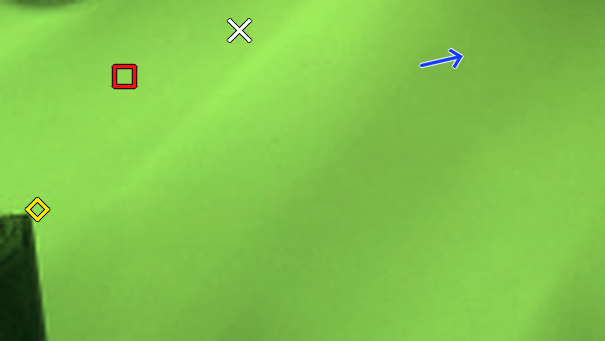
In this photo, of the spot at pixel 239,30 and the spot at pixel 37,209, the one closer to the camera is the spot at pixel 37,209.
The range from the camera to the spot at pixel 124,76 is 16 centimetres.
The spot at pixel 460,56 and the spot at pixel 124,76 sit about 8 centimetres from each other.
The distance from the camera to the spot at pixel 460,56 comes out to 16 centimetres.
